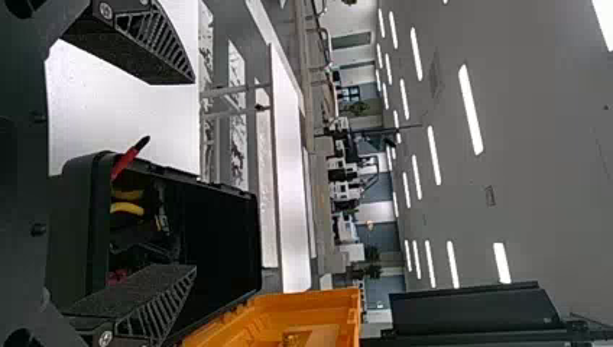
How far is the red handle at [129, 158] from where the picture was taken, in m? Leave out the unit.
0.3

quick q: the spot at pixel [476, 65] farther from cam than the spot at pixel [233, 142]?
Yep

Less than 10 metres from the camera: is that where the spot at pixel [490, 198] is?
Yep

